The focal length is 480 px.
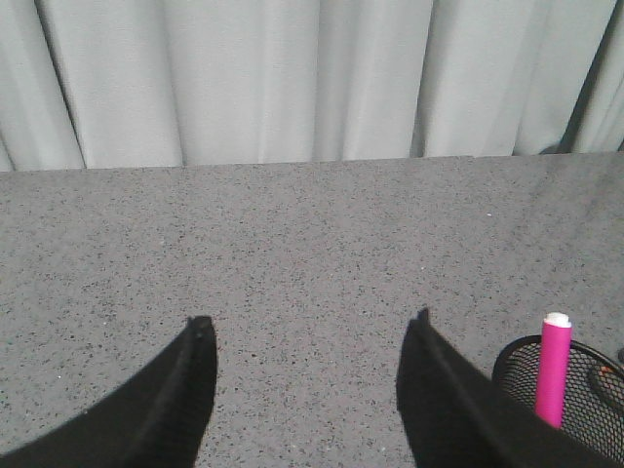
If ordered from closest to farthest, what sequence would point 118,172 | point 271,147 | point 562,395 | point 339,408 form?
point 562,395, point 339,408, point 118,172, point 271,147

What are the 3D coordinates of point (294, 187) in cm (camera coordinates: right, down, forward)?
(-2.1, -3.1, 55.7)

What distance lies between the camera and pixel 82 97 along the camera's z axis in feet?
1.608

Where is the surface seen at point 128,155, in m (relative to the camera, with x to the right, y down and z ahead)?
(-0.208, -0.067, 0.545)

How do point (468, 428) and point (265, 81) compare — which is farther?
point (265, 81)

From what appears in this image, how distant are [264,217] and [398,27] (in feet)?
0.821

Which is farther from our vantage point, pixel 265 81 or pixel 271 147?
pixel 271 147

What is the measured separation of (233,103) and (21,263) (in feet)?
0.872

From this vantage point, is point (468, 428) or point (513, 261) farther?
point (513, 261)

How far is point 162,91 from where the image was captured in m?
0.513

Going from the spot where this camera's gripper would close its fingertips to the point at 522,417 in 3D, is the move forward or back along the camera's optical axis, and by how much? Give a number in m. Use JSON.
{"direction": "back", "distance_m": 0.042}

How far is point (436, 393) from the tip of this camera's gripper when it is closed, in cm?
3.6

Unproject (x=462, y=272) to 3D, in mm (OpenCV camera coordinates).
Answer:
(147, 57, 474)

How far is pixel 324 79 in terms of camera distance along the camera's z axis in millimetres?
561

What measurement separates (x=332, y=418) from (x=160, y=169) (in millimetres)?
349

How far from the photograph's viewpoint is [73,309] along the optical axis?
0.393 meters

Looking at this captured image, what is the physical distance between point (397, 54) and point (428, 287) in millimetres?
265

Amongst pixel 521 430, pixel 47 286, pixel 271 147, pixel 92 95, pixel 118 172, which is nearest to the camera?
pixel 521 430

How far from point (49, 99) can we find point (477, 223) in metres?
0.466

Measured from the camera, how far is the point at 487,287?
46.1cm

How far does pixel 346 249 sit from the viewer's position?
483mm

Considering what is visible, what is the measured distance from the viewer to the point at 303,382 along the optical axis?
0.362 metres

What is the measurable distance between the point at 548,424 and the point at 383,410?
299 mm

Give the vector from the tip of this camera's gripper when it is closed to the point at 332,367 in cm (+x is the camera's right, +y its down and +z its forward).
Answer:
(1.6, 8.6, 25.9)

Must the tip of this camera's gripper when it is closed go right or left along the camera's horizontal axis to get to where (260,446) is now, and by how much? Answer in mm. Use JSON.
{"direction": "left", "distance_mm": 34}

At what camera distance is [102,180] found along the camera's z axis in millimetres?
528

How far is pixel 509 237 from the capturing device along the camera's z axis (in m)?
0.525
